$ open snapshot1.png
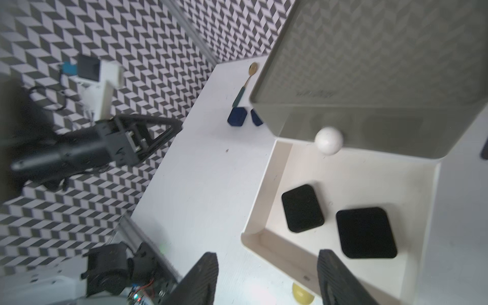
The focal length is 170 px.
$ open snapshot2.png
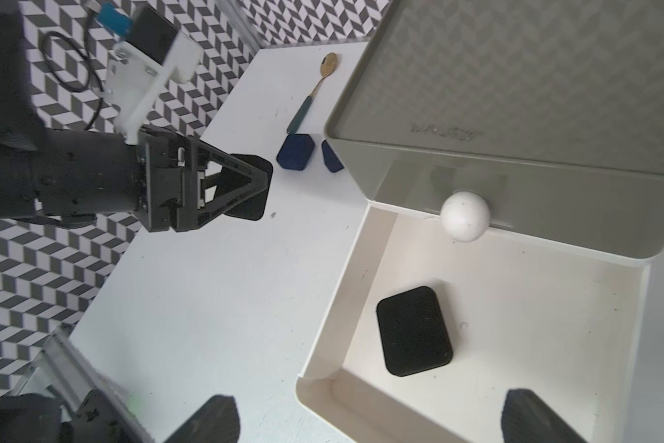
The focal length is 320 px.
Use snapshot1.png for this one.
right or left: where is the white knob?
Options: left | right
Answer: right
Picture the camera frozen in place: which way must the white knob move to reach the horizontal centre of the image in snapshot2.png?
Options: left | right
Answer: left
